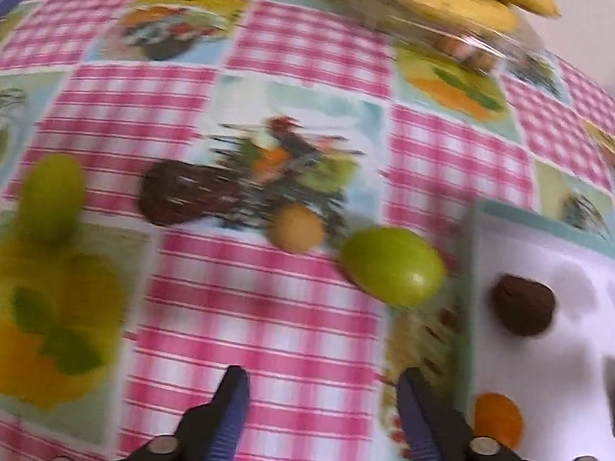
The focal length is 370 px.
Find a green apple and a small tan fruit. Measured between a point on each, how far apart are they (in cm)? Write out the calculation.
Green apple: pixel (393, 264), depth ~ 17.3 cm
Small tan fruit: pixel (296, 228), depth ~ 18.2 cm
Difference across the image ~ 5.0 cm
Depth difference = 18.2 - 17.3 = 0.9 cm
Straight-line distance = sqrt(difference across the image**2 + depth difference**2) = sqrt(5.0**2 + 0.9**2) = 5.1 cm
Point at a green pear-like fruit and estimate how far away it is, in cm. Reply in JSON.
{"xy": [50, 198], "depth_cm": 14.8}
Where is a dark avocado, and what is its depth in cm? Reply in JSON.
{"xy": [181, 200], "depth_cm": 16.9}
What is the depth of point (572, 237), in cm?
22.1
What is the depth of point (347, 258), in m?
0.19
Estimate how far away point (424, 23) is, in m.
0.25
